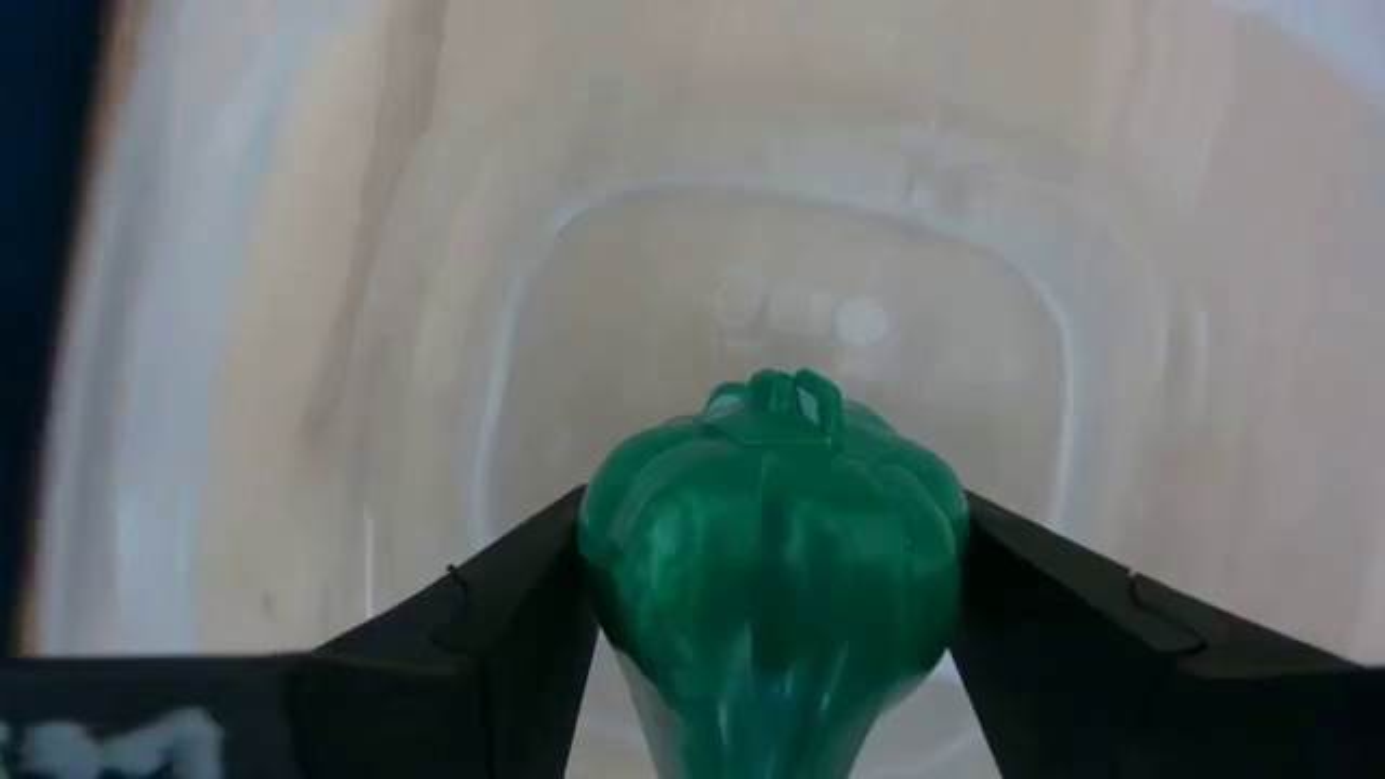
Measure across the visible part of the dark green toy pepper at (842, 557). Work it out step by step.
Physical size ≈ 4.5 cm
Edge pixels: (617, 646), (966, 509)
Apparent size = √((966 − 617)² + (646 − 509)²) = 375 px
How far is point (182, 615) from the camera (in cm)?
13.4
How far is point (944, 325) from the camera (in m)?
0.12
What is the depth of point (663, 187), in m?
0.12
